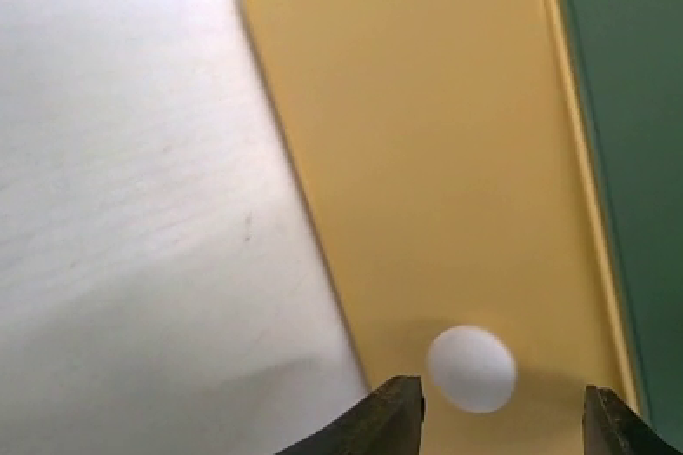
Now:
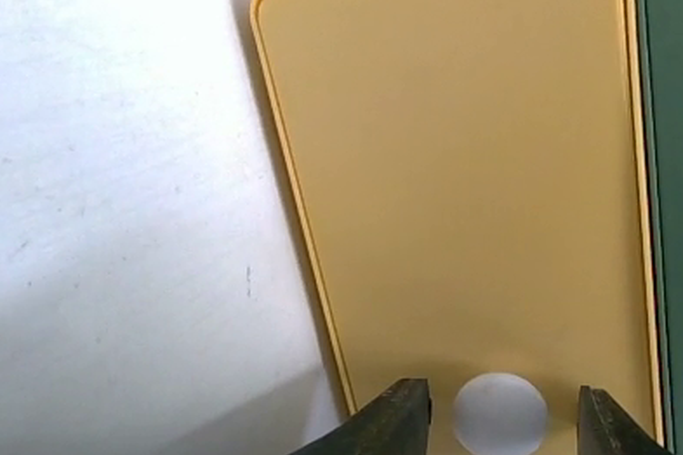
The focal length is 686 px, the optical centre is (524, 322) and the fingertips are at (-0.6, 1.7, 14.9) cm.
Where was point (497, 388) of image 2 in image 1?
[469, 341]
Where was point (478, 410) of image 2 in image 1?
[453, 361]
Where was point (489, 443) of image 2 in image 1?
[466, 394]
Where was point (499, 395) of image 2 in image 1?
[471, 347]
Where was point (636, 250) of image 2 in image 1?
[584, 219]
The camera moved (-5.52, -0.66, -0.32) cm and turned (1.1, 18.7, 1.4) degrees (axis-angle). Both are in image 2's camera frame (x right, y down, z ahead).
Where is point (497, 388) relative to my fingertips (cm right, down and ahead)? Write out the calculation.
Match in image 1: (469, 341)
Lens distortion: small
Corrected for the turn = (469, 341) rotated by (-1.1, -18.7, -1.4) degrees = (229, 361)
Shift in x = 229 - 497 = -268 px
Pixels from centre = 229 - 524 = -295 px
Depth = (focal length * move right - pixels from centre * move ahead) / shift = (686 * (-5.52) - (-295) * (-0.32)) / (-268) = (-3786.72 - 94.4) / (-268) = -3881.12 / (-268) = 14.5 cm
Right of the camera = (x - centre x) * depth / focal length = (497 - 524) * 14.5 / 686 = -0.6 cm
Down from the camera = (y - centre y) * depth / focal length = (388 - 322) * 14.5 / 686 = 1.4 cm
Offset = (right, down, depth) - fingertips = (-0.6, 1.4, 14.5) - (-0.6, 1.7, 14.9) = (0.0, -0.3, -0.4) cm
If I closed now, would that point be between the fingertips? yes
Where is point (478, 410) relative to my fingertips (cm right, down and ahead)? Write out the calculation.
Match in image 1: (453, 361)
Lens distortion: small
Corrected for the turn = (453, 361) rotated by (-1.1, -18.7, -1.4) degrees = (211, 383)
Shift in x = 211 - 478 = -267 px
Pixels from centre = 211 - 524 = -313 px
Depth = (focal length * move right - pixels from centre * move ahead) / shift = (686 * (-5.52) - (-313) * (-0.32)) / (-267) = (-3786.72 - 100.16) / (-267) = -3886.88 / (-267) = 14.6 cm
Right of the camera = (x - centre x) * depth / focal length = (478 - 524) * 14.6 / 686 = -1.0 cm
Down from the camera = (y - centre y) * depth / focal length = (410 - 322) * 14.6 / 686 = 1.9 cm
Offset = (right, down, depth) - fingertips = (-1.0, 1.9, 14.6) - (-0.6, 1.7, 14.9) = (-0.4, 0.2, -0.3) cm
If I closed now, would that point be between the fingertips? yes
